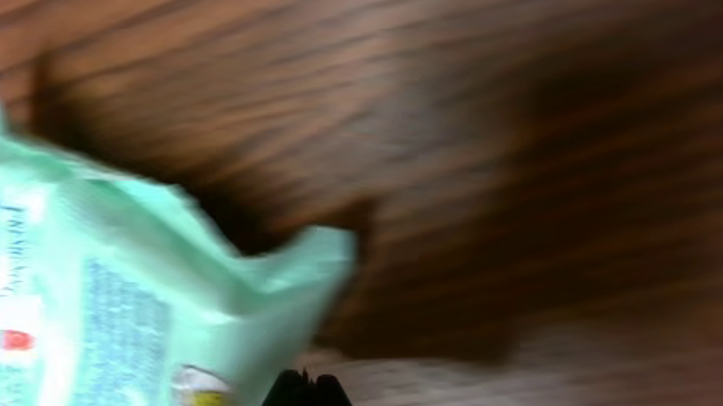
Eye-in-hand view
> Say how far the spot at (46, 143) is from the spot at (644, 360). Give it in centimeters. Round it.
Looks like 13cm.
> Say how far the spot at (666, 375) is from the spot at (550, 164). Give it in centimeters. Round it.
Looks like 4cm.
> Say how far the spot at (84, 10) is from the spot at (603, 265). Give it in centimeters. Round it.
Looks like 11cm.
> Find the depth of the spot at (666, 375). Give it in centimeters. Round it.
9cm.
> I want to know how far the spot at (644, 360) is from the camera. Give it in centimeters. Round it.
Roughly 9cm.
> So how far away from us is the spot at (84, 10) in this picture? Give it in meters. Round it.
That's 0.10m.
